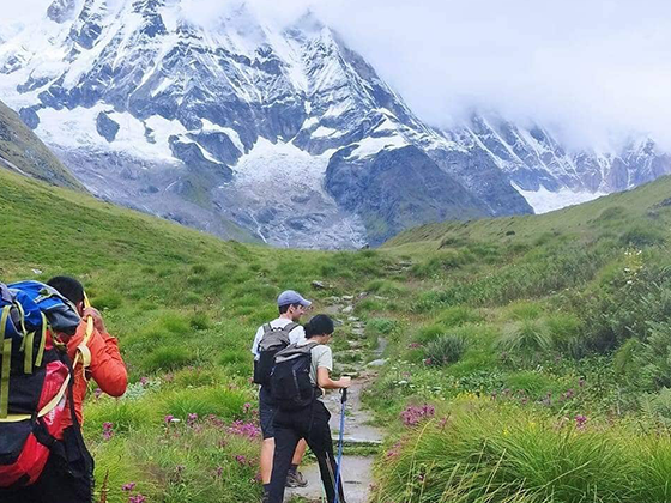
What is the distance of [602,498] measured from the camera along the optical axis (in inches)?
237

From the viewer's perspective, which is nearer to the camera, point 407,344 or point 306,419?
point 306,419

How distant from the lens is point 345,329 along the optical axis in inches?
911

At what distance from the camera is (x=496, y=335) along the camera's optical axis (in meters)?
16.7

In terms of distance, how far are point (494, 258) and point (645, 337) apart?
87.5 feet

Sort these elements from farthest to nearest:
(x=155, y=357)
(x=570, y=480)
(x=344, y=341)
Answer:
(x=344, y=341)
(x=155, y=357)
(x=570, y=480)

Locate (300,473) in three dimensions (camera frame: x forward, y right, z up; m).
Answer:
(10.12, -0.48, -2.99)

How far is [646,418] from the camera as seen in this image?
8.39 m

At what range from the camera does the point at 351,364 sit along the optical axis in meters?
18.6

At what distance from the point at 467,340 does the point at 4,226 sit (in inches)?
1993

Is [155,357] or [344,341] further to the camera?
[344,341]

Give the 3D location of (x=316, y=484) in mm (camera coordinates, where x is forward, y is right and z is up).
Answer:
(9891, -252, -3061)

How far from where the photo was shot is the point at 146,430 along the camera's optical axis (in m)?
10.1

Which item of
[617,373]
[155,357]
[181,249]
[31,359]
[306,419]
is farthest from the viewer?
[181,249]

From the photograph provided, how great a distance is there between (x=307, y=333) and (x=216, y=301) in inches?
776

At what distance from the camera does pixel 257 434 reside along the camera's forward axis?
10842 mm

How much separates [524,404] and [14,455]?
27.8 ft

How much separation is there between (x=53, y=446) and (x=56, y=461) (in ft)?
0.84

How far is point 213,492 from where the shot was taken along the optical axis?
8537mm

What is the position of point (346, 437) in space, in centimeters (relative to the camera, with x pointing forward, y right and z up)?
(1201, 17, -296)

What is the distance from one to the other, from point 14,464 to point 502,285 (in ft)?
71.9

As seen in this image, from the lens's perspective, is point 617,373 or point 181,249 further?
point 181,249

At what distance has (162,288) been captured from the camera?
29.8 m
